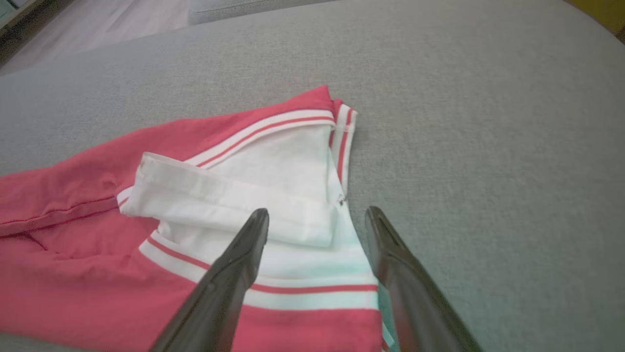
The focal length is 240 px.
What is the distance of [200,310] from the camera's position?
0.063 m

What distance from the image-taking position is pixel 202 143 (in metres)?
0.188

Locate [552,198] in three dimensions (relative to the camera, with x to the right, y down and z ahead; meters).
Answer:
(0.157, 0.002, 0.152)

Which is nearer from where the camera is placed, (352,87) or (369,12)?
(352,87)

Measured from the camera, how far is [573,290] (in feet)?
0.421

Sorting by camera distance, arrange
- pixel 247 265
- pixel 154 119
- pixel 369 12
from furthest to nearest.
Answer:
1. pixel 369 12
2. pixel 154 119
3. pixel 247 265

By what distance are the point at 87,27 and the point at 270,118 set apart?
84.80 inches

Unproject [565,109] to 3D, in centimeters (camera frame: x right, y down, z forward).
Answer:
(20.1, -6.9, 18.2)

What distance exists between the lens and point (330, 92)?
0.706 feet

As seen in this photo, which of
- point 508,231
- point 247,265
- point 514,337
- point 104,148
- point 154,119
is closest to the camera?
point 247,265

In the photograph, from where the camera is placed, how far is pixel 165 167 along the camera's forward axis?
0.513 ft

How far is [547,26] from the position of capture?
24.3 cm

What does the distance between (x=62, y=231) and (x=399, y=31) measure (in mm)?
367

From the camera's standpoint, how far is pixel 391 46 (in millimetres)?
240

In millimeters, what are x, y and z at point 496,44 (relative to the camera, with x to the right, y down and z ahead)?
(181, -149, 229)

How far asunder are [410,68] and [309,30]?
132 mm

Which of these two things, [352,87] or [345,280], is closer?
[345,280]

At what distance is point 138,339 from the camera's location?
143 mm

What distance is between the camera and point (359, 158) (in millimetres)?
181

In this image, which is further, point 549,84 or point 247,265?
point 549,84

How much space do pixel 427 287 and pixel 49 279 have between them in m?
0.247

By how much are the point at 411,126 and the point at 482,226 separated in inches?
3.46

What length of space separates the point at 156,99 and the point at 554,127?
35.6 cm
